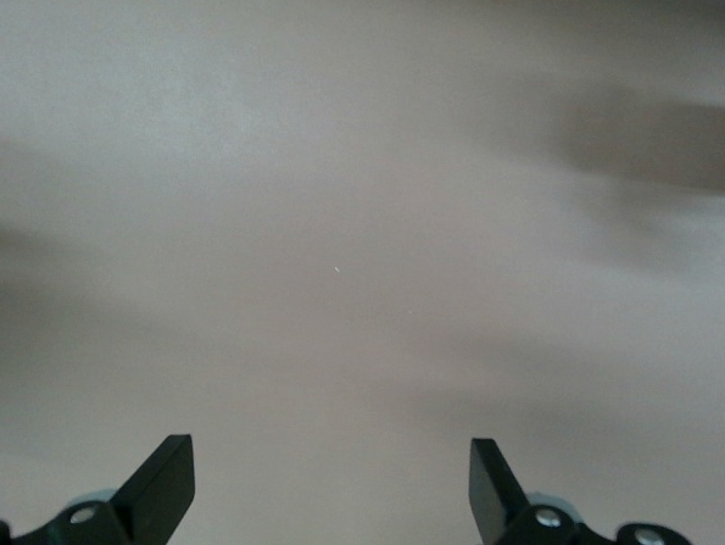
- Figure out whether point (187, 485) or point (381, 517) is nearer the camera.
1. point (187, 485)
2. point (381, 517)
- 1.
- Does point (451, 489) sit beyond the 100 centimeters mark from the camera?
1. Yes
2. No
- 2.
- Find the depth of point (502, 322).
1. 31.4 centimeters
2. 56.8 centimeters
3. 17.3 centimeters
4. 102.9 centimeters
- 2.
